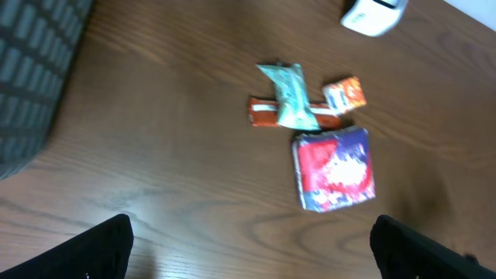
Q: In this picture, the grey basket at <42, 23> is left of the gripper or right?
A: left
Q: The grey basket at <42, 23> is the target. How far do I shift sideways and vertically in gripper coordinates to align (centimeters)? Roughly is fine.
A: left by 19 cm / up by 7 cm
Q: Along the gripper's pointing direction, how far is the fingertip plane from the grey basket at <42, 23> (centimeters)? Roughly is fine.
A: 18 cm
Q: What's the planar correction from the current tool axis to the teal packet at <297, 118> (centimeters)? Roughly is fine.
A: right by 7 cm / down by 7 cm
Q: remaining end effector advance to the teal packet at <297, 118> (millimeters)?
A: 291 mm
